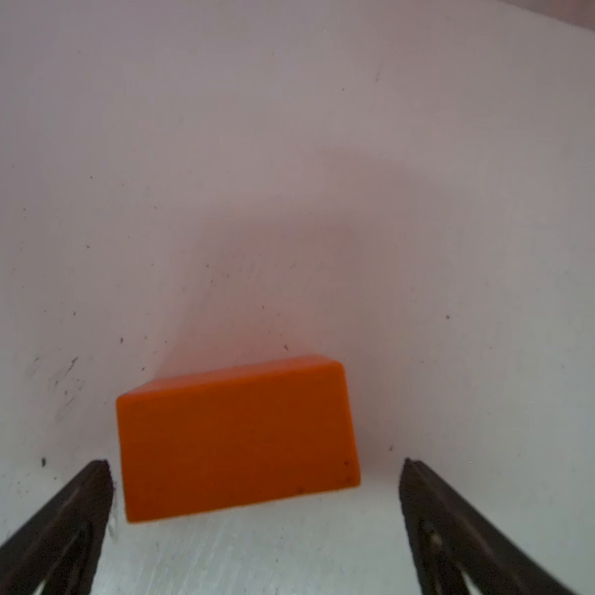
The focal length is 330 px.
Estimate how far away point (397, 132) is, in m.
0.124
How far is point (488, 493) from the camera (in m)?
0.112
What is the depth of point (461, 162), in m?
0.123
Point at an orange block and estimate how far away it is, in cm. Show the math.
Pixel: (235, 437)
Edges: (121, 455), (350, 418)
Span in pixels = √((350 − 121)² + (455 − 418)²) = 232 px
Real span ≈ 5.9 cm
Distance = focal length × real span / span in pixels = 330 × 5.9 / 232 = 8.4 cm
